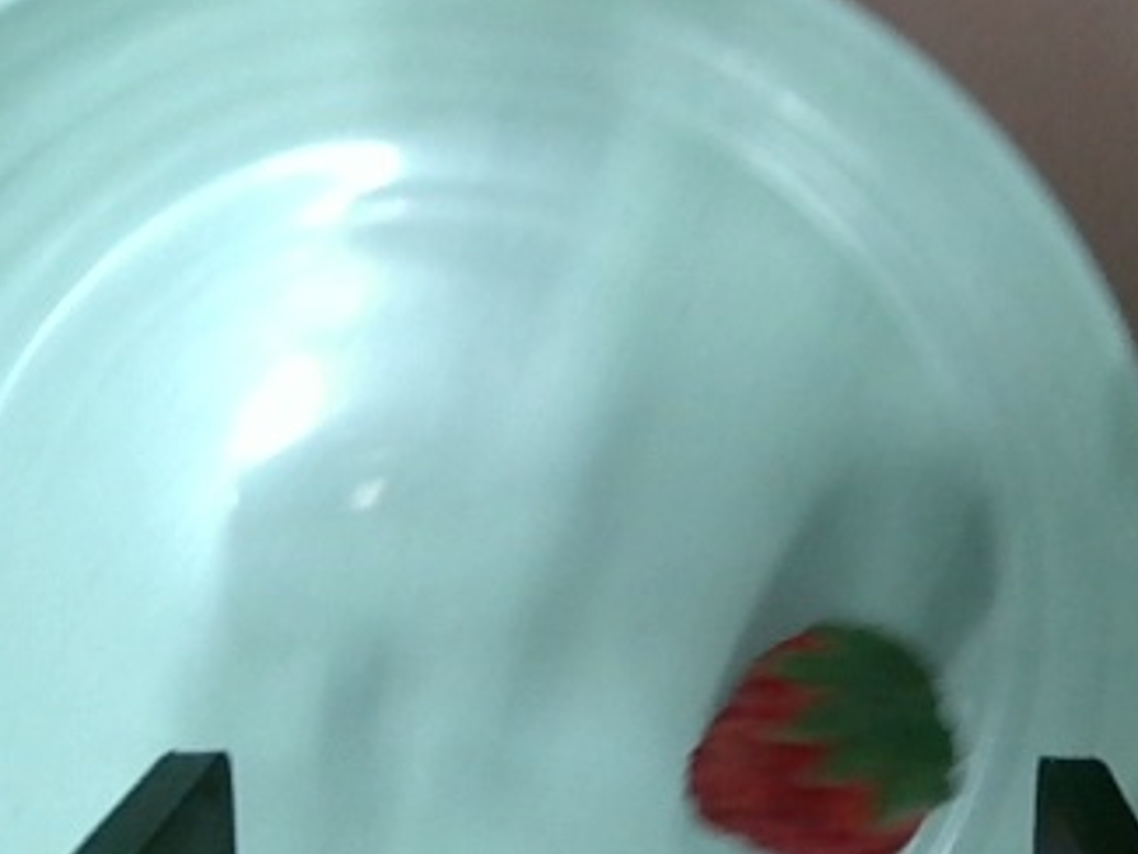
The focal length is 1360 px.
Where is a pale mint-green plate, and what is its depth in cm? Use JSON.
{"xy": [358, 327], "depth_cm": 18.5}
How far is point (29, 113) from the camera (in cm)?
16.7
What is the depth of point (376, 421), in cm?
18.6
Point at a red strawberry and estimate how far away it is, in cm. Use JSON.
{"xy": [828, 757], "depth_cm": 18.2}
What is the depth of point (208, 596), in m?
0.18
